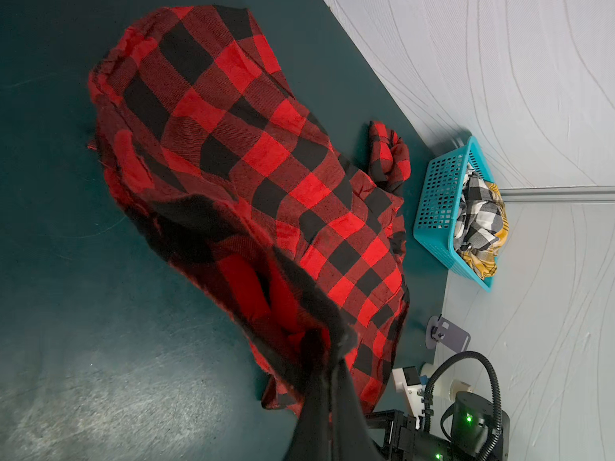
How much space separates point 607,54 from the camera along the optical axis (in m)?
0.335

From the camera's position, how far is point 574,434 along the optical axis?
50.4 cm

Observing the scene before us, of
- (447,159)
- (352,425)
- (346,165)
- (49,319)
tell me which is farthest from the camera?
(447,159)

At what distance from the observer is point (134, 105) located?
0.245 m

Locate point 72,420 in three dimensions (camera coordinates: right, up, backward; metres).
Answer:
(-0.194, -0.148, -0.243)

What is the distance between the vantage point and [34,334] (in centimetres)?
22.5

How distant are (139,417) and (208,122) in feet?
0.906

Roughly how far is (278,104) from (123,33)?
0.481 ft

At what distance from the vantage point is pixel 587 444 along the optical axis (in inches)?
19.21

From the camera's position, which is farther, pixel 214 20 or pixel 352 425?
pixel 214 20

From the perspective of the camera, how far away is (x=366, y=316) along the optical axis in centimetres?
44.2

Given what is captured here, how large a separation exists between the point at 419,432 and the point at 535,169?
606 millimetres

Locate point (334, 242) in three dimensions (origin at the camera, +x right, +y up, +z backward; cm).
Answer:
(4.0, -1.6, -38.4)

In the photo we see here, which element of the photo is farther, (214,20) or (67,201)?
(214,20)

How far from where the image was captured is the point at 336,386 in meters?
0.082

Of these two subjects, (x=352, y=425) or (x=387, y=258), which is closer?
(x=352, y=425)

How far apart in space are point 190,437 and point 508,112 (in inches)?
26.89

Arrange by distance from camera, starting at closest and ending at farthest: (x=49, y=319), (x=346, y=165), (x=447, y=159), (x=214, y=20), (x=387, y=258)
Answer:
(x=49, y=319)
(x=214, y=20)
(x=346, y=165)
(x=387, y=258)
(x=447, y=159)

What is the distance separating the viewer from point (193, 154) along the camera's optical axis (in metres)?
0.273

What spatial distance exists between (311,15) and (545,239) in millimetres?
729

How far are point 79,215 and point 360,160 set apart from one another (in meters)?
0.379

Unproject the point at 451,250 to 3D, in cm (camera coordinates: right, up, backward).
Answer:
(28.4, -3.6, -50.6)

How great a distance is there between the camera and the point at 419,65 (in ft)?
1.482
